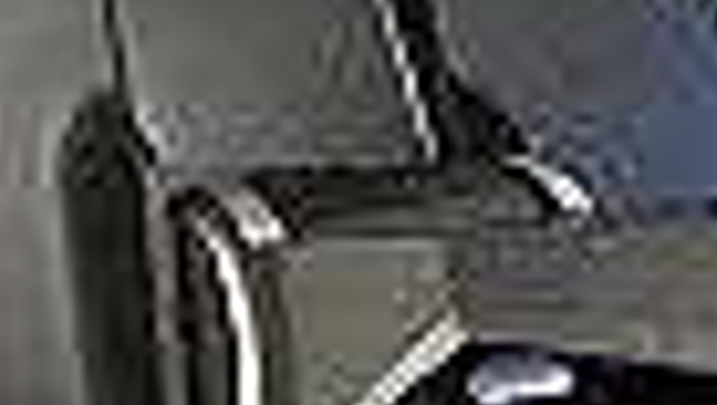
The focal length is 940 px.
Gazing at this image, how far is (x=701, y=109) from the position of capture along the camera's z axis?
2.085 feet

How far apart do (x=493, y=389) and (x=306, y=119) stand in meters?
0.225

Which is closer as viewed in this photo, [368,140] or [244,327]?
[244,327]

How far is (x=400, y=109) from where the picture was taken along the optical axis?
55.7 cm

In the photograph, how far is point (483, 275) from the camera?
0.977 ft

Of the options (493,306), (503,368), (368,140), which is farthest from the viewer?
(368,140)

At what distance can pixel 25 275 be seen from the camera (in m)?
0.398

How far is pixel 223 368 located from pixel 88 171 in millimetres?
111

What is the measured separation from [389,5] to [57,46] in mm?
219

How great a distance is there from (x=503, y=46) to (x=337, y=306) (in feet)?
0.908

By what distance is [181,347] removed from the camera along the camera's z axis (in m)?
0.390

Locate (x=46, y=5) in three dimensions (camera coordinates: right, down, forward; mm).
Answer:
(-148, -94, 427)

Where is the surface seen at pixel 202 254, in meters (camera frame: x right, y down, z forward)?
(-0.063, 0.021, 0.379)

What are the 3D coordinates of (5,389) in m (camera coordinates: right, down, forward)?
(-0.147, 0.079, 0.387)

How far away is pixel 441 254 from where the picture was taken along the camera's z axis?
0.310 m

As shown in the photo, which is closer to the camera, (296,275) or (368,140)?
(296,275)

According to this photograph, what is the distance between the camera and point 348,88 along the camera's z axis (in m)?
0.543

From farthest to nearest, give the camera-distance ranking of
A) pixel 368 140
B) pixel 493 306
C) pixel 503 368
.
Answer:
pixel 368 140
pixel 503 368
pixel 493 306

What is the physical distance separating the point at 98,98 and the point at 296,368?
164 mm

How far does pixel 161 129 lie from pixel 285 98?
0.258 ft

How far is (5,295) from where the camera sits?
39.3 cm

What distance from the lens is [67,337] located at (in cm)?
40.0
